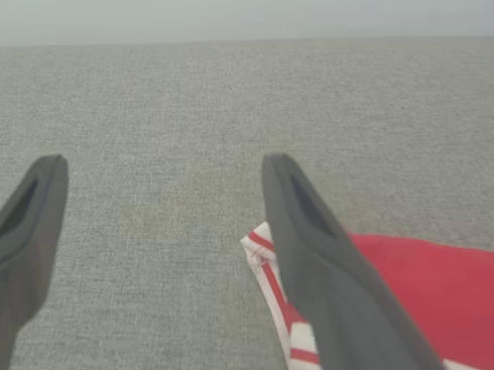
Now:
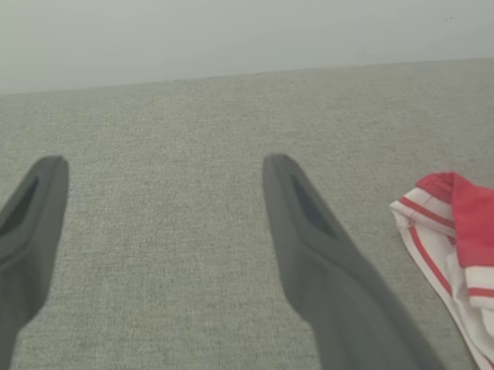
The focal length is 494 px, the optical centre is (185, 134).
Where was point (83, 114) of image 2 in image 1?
[142, 76]
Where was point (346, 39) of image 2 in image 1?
[417, 3]
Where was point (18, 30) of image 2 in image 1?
out of view
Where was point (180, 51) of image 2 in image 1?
[236, 6]
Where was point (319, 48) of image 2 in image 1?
[386, 12]
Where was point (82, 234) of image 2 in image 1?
[155, 219]
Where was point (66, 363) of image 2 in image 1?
out of view
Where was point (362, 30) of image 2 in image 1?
out of view
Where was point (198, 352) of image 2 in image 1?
out of view
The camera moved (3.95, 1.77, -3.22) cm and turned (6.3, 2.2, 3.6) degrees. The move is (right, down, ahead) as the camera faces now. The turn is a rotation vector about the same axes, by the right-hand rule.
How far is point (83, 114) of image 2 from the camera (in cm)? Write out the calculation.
In image 1: (142, 76)
Lens distortion: small
Without the rotation = (142, 76) rotated by (-6.3, -2.2, -3.6) degrees = (121, 134)
Parallax in x = 121 - 83 = 38 px
Pixels from centre = 121 - 185 = -64 px
Depth = (focal length * move right - pixels from centre * move ahead) / parallax = (494 * 3.95 - (-64) * (-3.22)) / 38 = (1951.3 - 206.08) / 38 = 1745.22 / 38 = 45.9 cm
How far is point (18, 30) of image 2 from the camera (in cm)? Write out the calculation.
In image 1: out of view, so can't triangulate
Estimated depth ~ 68.3 cm
